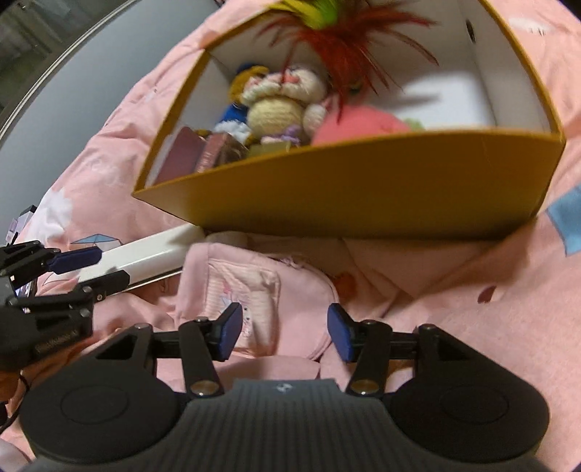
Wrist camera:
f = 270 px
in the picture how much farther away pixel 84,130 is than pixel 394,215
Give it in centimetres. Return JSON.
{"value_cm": 87.4}

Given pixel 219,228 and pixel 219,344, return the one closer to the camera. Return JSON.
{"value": "pixel 219,344"}

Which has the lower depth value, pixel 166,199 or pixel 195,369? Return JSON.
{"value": "pixel 195,369"}

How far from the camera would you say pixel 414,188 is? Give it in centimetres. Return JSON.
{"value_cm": 12.2}

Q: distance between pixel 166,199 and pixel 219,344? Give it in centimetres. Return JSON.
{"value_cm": 16.0}

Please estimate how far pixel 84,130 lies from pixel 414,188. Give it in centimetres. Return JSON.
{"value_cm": 153.4}

